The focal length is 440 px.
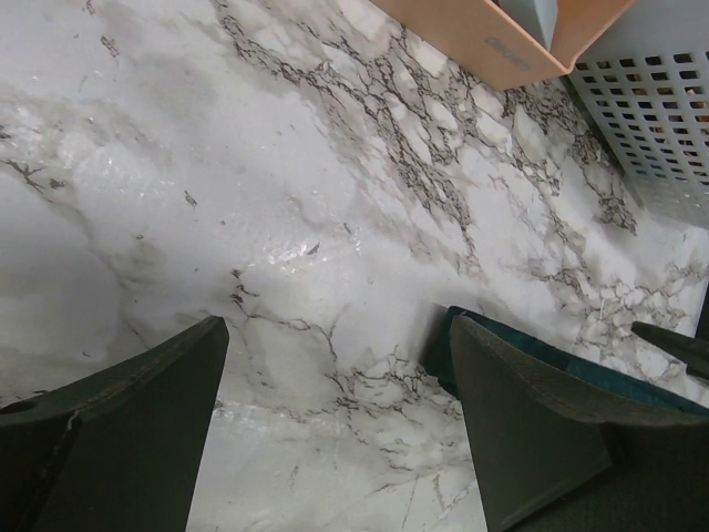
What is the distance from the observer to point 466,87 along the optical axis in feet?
0.762

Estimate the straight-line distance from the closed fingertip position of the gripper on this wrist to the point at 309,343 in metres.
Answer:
0.051

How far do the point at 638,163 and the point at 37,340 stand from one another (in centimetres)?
35.4

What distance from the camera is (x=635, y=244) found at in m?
0.363

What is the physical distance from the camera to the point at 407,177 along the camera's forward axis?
0.216 metres

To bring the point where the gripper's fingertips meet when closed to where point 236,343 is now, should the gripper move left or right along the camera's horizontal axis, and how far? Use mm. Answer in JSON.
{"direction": "left", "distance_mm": 43}

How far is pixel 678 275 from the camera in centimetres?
42.2

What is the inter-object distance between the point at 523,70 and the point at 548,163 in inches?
3.23

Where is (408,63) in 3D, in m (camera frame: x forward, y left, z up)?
(0.208, -0.024, 0.100)

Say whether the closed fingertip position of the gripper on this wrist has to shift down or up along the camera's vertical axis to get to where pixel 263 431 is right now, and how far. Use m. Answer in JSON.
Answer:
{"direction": "down", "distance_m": 0.051}

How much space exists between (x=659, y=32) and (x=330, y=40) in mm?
155

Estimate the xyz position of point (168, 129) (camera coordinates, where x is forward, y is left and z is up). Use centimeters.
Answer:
(15.3, 6.7, 5.0)

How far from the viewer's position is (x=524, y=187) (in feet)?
0.886

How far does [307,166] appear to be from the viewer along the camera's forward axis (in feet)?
0.607

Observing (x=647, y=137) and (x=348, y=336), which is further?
(x=647, y=137)

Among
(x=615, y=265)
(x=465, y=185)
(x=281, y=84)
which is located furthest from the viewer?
(x=615, y=265)

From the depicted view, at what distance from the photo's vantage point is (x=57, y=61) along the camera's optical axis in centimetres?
13.3

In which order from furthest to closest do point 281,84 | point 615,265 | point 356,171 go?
point 615,265 → point 356,171 → point 281,84

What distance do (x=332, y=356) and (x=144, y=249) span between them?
9.4 centimetres

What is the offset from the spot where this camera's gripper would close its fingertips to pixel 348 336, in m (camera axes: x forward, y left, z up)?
(0.058, -0.002, -0.012)

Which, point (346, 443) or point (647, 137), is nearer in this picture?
point (346, 443)

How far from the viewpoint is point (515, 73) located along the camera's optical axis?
0.223 m

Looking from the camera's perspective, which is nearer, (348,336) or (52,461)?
(52,461)

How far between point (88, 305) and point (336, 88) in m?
0.130

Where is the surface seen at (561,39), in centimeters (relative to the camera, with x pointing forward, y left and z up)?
(21.7, -10.3, 11.7)

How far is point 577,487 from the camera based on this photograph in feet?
0.218

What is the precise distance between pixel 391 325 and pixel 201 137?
0.124 metres
